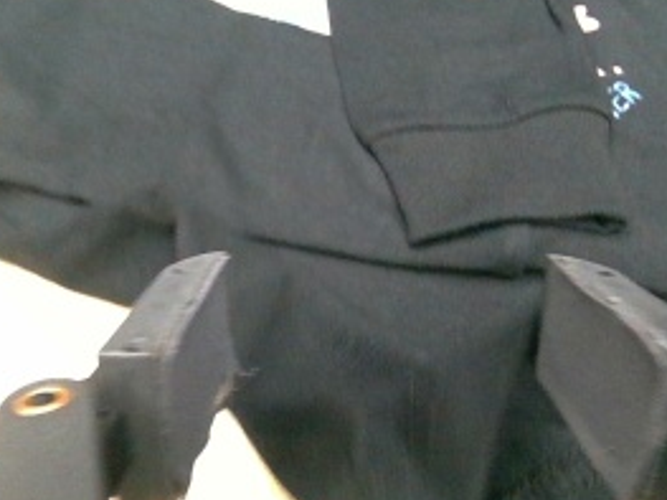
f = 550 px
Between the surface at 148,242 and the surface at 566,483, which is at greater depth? The surface at 148,242.
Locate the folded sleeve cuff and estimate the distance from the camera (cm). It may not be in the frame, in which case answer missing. 490,178, 19.1cm
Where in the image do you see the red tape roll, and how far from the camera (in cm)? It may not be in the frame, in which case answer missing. missing
